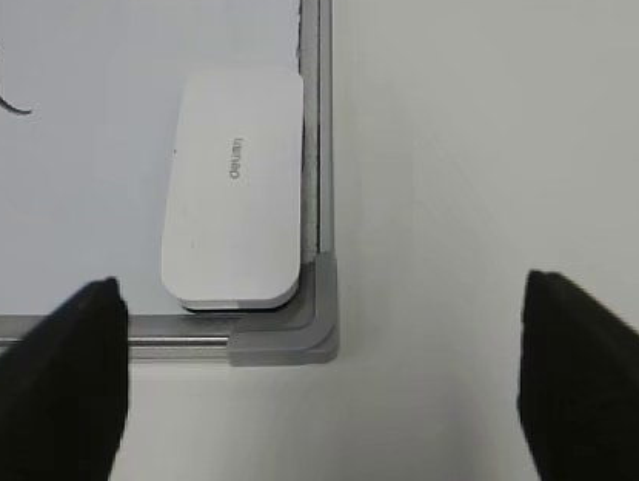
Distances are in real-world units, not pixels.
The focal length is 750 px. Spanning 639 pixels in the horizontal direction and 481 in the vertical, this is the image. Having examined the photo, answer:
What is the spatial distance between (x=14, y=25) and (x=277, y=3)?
150mm

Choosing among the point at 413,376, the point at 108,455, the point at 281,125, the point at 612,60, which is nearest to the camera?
the point at 108,455

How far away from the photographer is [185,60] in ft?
1.341

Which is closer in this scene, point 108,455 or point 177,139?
point 108,455

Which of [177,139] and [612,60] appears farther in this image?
[612,60]

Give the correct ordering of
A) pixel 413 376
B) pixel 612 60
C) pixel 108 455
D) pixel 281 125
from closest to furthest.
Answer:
pixel 108 455
pixel 413 376
pixel 281 125
pixel 612 60

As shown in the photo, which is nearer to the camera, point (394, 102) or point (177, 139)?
point (177, 139)

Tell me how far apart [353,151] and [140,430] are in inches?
6.44

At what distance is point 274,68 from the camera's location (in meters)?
0.402

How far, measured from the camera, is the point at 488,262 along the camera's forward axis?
34.4 centimetres

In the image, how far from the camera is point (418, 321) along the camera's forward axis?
0.330m

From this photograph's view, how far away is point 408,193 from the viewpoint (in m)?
0.365

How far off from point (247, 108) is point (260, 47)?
0.065 m

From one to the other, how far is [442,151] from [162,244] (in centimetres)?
14.7

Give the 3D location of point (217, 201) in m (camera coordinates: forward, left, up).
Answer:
(0.334, 0.045, 0.017)

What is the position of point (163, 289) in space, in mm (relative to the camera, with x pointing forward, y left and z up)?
(335, 68, -21)

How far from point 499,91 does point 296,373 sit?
0.188 meters

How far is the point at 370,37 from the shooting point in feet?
1.383

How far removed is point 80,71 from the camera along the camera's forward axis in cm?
40.6

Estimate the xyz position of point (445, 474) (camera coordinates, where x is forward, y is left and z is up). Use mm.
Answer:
(298, -48, -88)

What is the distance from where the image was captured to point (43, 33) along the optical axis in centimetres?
42.2

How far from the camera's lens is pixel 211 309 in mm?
313

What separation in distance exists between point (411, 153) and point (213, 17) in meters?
0.145
